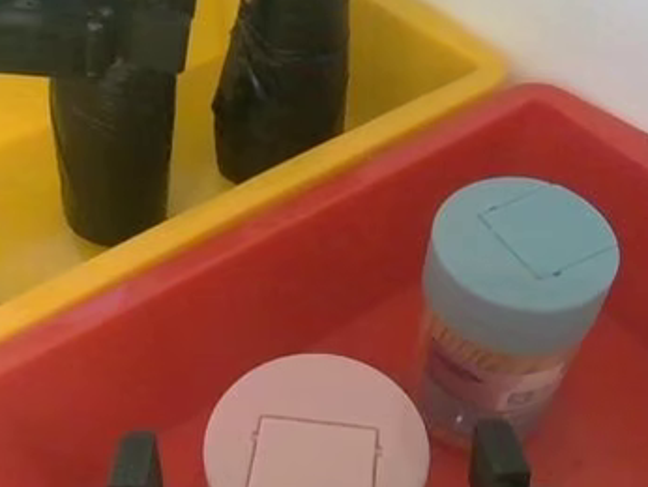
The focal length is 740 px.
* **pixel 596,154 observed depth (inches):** 10.1
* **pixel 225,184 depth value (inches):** 13.0
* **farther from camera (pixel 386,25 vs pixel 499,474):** pixel 386,25
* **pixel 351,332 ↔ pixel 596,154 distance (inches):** 4.1
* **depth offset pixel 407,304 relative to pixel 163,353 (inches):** 2.5
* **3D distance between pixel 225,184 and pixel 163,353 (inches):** 4.9
